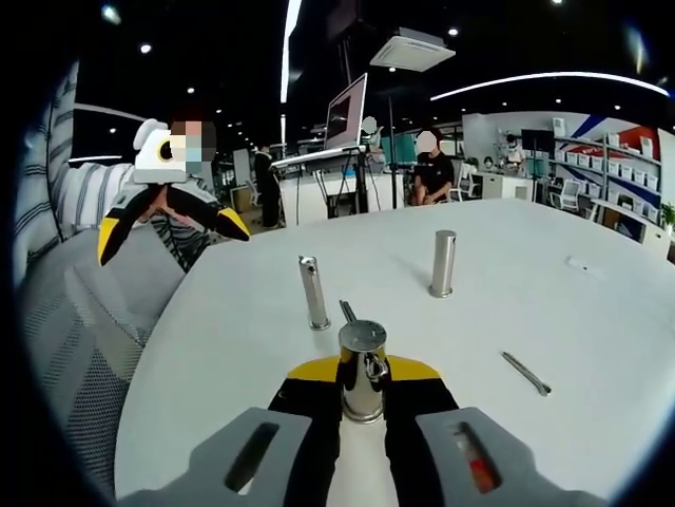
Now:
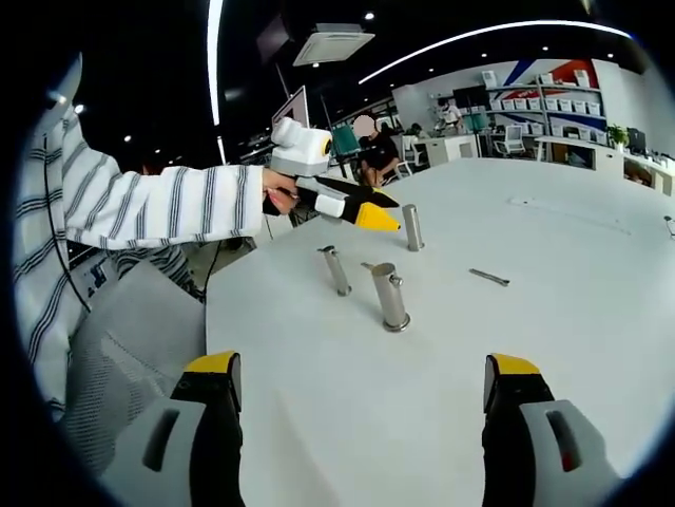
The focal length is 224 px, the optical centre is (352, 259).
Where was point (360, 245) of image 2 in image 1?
[369, 267]
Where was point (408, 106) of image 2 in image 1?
[475, 135]
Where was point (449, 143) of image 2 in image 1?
[507, 182]
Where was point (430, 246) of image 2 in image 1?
[458, 295]
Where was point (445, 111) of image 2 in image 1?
[511, 148]
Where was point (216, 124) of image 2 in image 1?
[283, 101]
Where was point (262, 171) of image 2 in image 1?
moved
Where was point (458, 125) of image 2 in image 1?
[519, 166]
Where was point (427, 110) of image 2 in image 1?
[493, 144]
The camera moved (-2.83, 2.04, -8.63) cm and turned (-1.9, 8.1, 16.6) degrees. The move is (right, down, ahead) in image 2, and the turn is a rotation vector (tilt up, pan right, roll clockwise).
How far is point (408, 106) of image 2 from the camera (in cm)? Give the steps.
Match in image 1: (475, 135)
Lens distortion: too large to triangulate
Depth by eye ≈ 479.8 cm
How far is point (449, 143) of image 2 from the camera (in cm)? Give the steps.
Match in image 1: (507, 182)
Lens distortion: too large to triangulate
Depth by eye ≈ 283.3 cm
